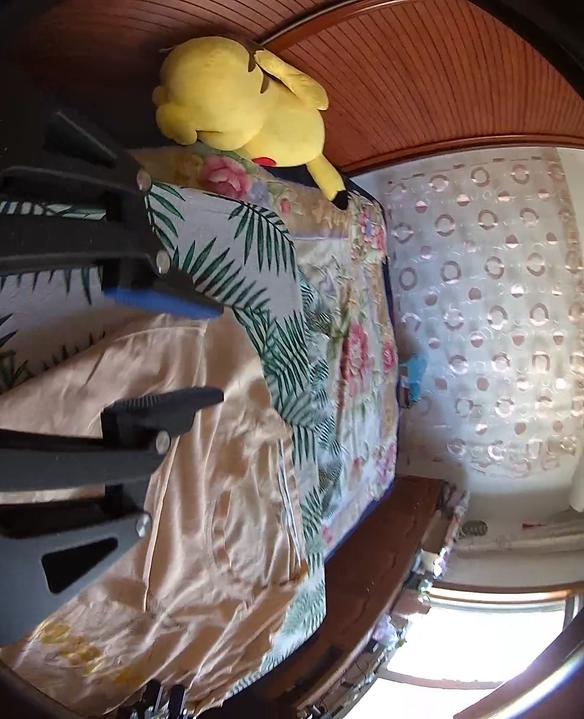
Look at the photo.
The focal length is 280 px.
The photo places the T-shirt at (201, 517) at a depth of 0.174 m.
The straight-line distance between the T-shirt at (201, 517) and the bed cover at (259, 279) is 0.200 m.
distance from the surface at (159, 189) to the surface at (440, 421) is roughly 2.019 m
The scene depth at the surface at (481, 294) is 1.387 m.
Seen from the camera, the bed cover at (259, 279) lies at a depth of 0.235 m.
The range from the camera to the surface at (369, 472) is 1.080 m.
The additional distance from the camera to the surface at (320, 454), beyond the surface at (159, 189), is 0.581 m.
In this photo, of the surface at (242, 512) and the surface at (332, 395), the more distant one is the surface at (332, 395).
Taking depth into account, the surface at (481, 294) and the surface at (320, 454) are 1.473 m apart.
